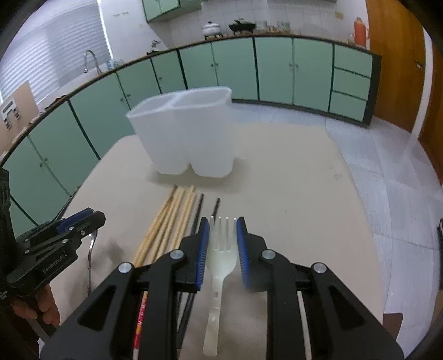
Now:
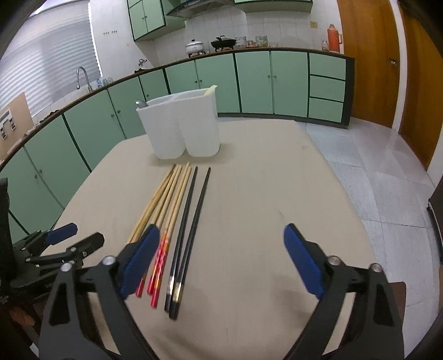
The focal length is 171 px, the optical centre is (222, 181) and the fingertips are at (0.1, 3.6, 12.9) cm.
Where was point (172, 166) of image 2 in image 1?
[173, 189]
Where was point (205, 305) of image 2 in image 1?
out of view
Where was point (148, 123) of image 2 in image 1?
[143, 133]
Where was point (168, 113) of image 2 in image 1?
[167, 122]
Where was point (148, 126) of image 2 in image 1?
[143, 136]
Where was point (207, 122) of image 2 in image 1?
[216, 137]
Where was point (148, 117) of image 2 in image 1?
[142, 125]
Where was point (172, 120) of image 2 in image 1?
[173, 131]
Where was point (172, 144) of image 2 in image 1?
[174, 158]
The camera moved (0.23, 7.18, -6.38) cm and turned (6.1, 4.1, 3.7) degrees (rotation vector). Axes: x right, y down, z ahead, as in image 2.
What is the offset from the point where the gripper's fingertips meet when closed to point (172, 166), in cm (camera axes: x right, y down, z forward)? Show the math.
Same point in image 1: (173, 189)
Lens distortion: small
Without the rotation = (173, 189) rotated by (-6.1, -4.1, -3.7) degrees = (160, 211)
Parallax in y = 211 − 166 = 45 px
Pixels from centre = 211 − 181 = 30 px
Depth = (focal length × move down − pixels from centre × move ahead) ÷ parallax = (171 × 7.18 − 30 × (-6.38)) ÷ 45 = (1227.78 − (-191.4)) ÷ 45 = 1419.18 ÷ 45 = 31.5 cm
Right of the camera ≈ -9.5 cm
Down from the camera ≈ -2.9 cm
From the fingertips = (right, down, depth) − fingertips = (-9.5, -2.9, 31.5) − (0.1, 3.6, 12.9) = (-9.6, -6.5, 18.6) cm
Would closing now pinch that exact spot? no
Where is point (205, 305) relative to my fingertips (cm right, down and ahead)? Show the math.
Same point in image 1: out of view, so can't triangulate
Depth ≈ 13.1 cm
Right of the camera ≈ -1.6 cm
Down from the camera ≈ 11.9 cm
From the fingertips = (right, down, depth) − fingertips = (-1.6, 11.9, 13.1) − (0.1, 3.6, 12.9) = (-1.7, 8.3, 0.2) cm
Would closing now pinch that exact spot? no
